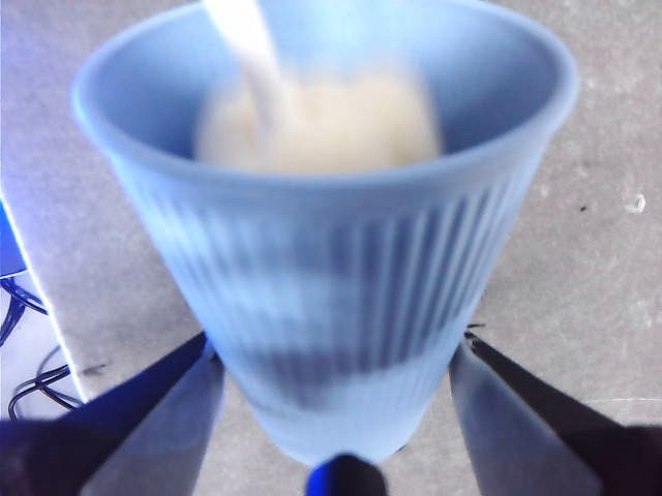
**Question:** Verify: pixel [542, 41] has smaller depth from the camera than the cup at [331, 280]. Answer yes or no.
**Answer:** No.

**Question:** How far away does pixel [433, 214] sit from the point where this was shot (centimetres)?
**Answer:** 6.2cm.

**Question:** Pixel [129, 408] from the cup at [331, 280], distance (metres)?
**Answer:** 0.046m.

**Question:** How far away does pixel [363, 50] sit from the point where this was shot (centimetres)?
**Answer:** 11.1cm.

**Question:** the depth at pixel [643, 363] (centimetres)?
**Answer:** 33.4cm.

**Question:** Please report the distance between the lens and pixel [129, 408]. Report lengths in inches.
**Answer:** 3.3in.

